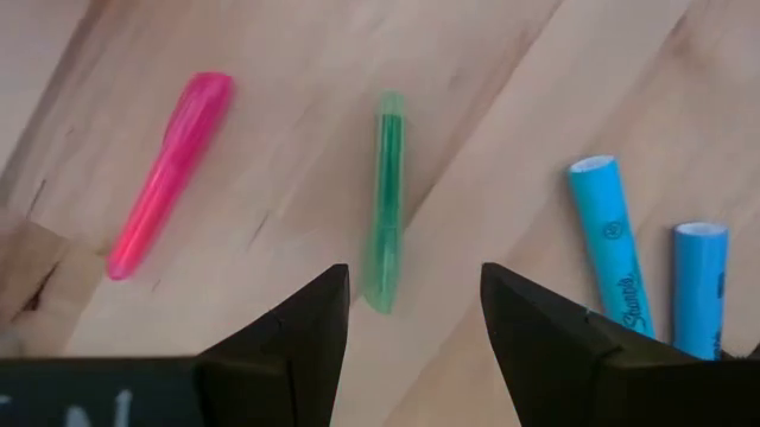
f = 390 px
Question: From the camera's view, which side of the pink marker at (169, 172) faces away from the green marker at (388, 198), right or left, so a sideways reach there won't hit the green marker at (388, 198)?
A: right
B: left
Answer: B: left

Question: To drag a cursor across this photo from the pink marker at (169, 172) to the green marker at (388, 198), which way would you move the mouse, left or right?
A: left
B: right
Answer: B: right

